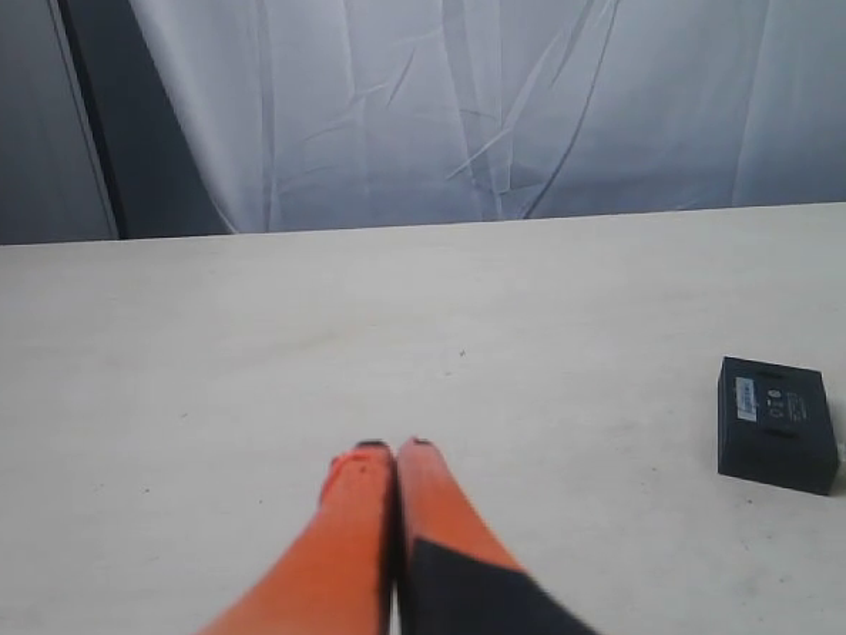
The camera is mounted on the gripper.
Lateral offset direction of the white label relative to the TCP: left or right? right
I'd like the distance from the camera to the white label. (Unit: millimetres) Digits only. 404
